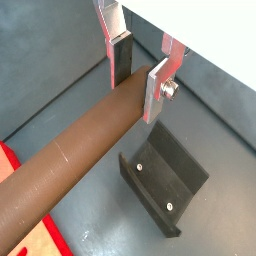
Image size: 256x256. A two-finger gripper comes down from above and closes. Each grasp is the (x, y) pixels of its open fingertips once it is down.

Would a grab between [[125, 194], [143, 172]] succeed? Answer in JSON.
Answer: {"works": true}

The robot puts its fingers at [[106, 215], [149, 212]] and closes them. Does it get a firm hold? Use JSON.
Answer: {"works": false, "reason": "finger_hits_object"}

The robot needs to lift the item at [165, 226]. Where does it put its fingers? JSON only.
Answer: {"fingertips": [[137, 206], [149, 190]]}

